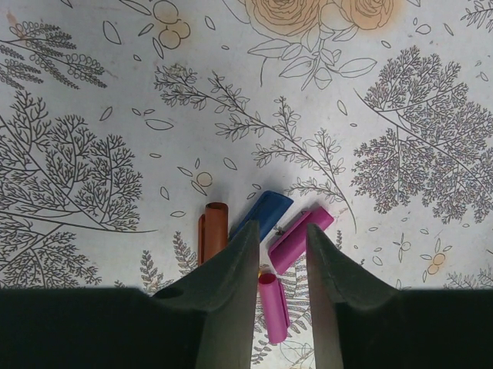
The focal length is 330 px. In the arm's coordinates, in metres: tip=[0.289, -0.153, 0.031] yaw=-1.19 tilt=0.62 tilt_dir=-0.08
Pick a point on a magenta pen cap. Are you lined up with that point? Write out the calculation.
Magenta pen cap: at (289, 247)
Going straight down, the gripper lands at: (275, 216)
Error right in the picture ≈ 0.008 m
Error up in the picture ≈ -0.020 m
Picture right, in the arm's axes = (cos(yaw), sin(yaw)) = (cos(-1.19), sin(-1.19)) = (0.372, -0.928)
Picture up, in the arm's axes = (-sin(yaw), cos(yaw)) = (0.928, 0.372)
Move = error right × picture right + error up × picture up = 0.008 × (0.372, -0.928) + (-0.020) × (0.928, 0.372) = (-0.016, -0.015) m
Goal = tip + move = (0.289, -0.153) + (-0.016, -0.015) = (0.273, -0.168) m
Length of the move = √((-0.016)² + (-0.015)²) = 0.022 m
Lined up (within 0.02 m)? 0.022 ≥ 0.02, so no
